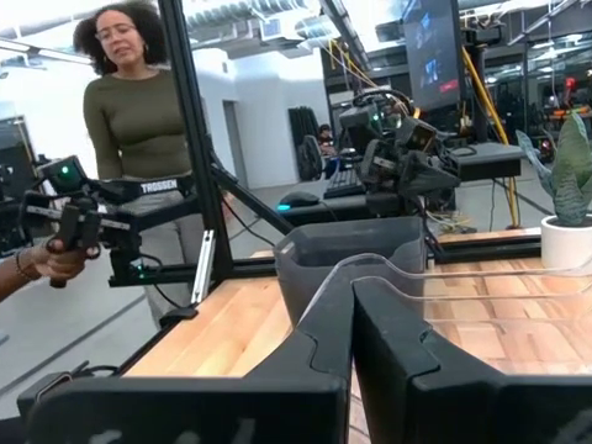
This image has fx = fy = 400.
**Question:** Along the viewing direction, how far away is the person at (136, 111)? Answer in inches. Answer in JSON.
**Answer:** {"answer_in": 47.7}

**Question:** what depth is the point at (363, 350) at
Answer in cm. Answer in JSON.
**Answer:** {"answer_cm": 8.6}

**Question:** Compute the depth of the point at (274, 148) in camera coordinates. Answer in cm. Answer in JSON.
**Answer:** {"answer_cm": 492.7}

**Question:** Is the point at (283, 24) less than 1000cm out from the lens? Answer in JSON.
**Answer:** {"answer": true}

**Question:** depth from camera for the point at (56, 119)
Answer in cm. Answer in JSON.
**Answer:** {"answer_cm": 411.5}

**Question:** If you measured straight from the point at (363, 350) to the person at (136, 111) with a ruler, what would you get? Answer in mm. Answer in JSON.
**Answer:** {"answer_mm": 1276}

